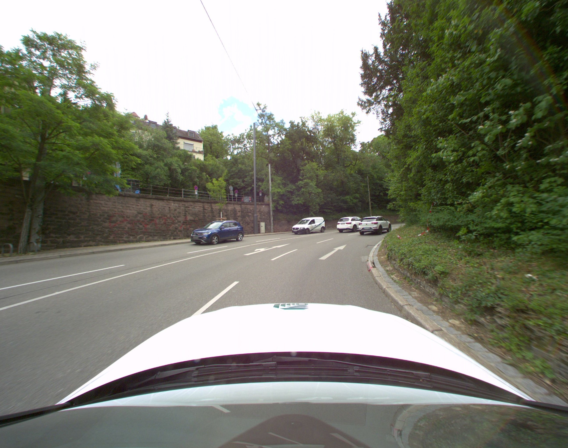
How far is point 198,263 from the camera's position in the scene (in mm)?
7760

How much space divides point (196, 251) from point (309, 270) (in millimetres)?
6834

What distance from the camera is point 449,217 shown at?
5064 mm

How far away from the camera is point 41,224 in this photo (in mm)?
11134

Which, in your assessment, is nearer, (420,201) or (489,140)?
(489,140)

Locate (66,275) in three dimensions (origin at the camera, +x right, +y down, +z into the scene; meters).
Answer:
(-6.37, 1.49, 6.12)

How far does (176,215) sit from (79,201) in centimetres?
661

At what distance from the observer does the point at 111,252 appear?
10636 millimetres

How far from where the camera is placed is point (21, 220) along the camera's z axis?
35.3ft

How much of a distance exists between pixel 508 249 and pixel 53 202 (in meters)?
19.0

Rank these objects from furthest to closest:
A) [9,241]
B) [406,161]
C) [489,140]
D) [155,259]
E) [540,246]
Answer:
[9,241] > [155,259] > [406,161] > [489,140] > [540,246]

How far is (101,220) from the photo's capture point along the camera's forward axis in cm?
1407

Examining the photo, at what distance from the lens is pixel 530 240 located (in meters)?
2.84

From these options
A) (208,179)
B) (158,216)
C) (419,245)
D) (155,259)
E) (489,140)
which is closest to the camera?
(489,140)

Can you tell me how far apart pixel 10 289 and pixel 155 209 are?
13.9m

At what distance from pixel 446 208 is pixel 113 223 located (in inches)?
726

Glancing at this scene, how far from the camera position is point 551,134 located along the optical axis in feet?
11.0

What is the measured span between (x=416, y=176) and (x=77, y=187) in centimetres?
1831

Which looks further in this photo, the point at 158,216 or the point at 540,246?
the point at 158,216

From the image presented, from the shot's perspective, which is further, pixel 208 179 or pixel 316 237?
pixel 208 179

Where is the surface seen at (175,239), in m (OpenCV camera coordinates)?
(-9.77, 1.42, 18.52)

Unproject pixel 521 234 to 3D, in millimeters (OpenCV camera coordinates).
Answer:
(3501, 173, 3187)

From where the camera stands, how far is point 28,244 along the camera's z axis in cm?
1083
